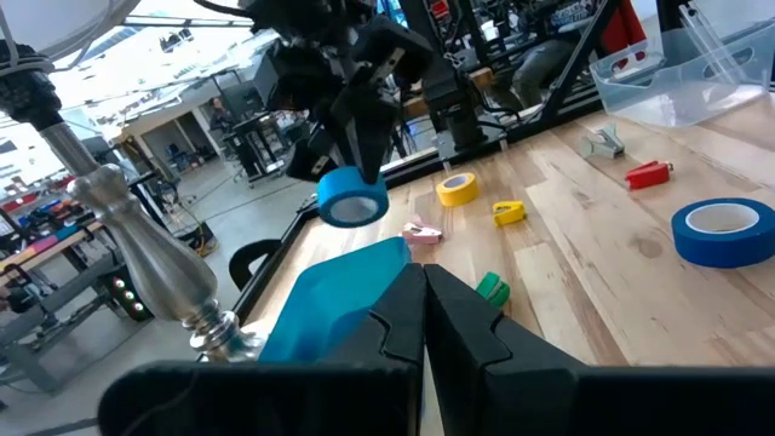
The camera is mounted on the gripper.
In gripper coordinates, the offset from the fingertips to the bin at x=329, y=303 is 8.3cm to the left, 19.3cm down and 30.6cm forward.
Ignoring sideways offset, the blue tape roll at x=352, y=199 is ahead of the fingertips along the gripper's pointing direction by 22.1cm.
Horizontally, the blue tape roll at x=352, y=199 is offset from the gripper to the left.
